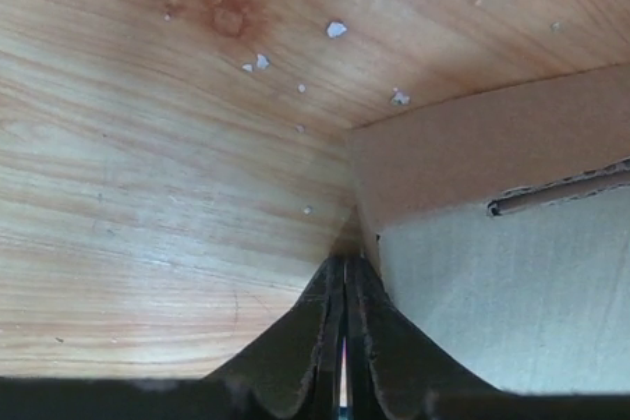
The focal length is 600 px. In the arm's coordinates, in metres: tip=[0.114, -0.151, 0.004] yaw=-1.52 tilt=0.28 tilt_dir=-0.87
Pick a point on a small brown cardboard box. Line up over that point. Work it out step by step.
Small brown cardboard box: at (570, 196)
Where the gripper would land: (343, 263)
Offset right in the image ≈ 0.034 m
Offset up in the image ≈ 0.042 m
Image right, in the arm's axes = (cos(yaw), sin(yaw)) = (cos(-1.52), sin(-1.52)) = (0.051, -0.999)
Image up, in the arm's axes = (-sin(yaw), cos(yaw)) = (0.999, 0.051)
Move = offset right · image right + offset up · image up = 0.034 · (0.051, -0.999) + 0.042 · (0.999, 0.051) = (0.044, -0.032) m
New position = tip + move = (0.114, -0.151) + (0.044, -0.032) = (0.158, -0.183) m
Distance to move = √(0.044² + (-0.032)²) = 0.054 m
Lined up already (within 0.02 m)? 0.054 ≥ 0.02, so no
